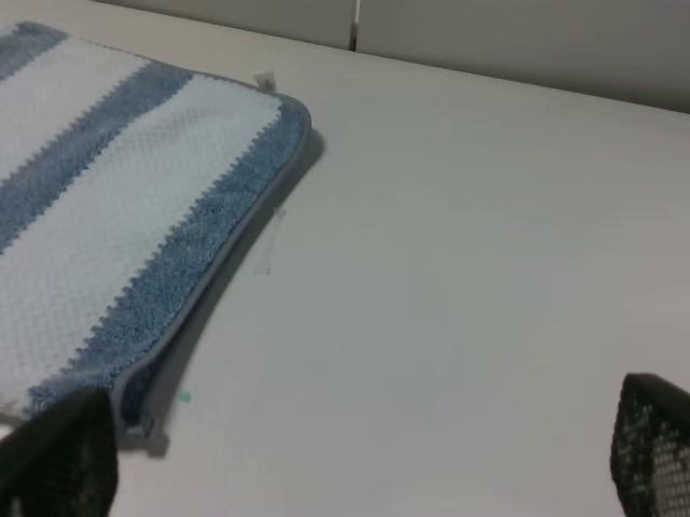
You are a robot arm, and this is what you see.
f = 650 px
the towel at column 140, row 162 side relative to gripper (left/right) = left
